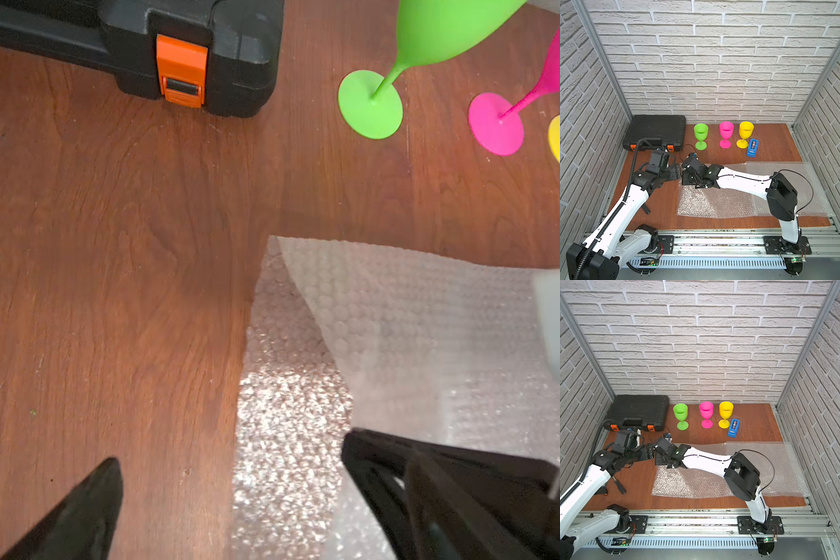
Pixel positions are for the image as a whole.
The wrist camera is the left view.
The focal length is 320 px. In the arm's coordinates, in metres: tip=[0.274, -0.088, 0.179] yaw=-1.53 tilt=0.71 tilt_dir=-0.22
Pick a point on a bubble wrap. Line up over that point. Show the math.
Bubble wrap: pixel (285, 433)
Going straight down, the gripper lands at: (223, 393)
Error right in the picture ≈ 0.051 m
Error up in the picture ≈ -0.030 m
Picture right, in the arm's axes = (cos(yaw), sin(yaw)) = (cos(-1.53), sin(-1.53)) = (0.041, -0.999)
Picture up, in the arm's axes = (-sin(yaw), cos(yaw)) = (0.999, 0.041)
Move = error right × picture right + error up × picture up = 0.051 × (0.041, -0.999) + (-0.030) × (0.999, 0.041) = (-0.028, -0.052) m
New position = tip + move = (0.274, -0.088) + (-0.028, -0.052) = (0.246, -0.140) m
Length of the move = √((-0.028)² + (-0.052)²) = 0.059 m
Lined up already (within 0.02 m)? 0.059 ≥ 0.02, so no
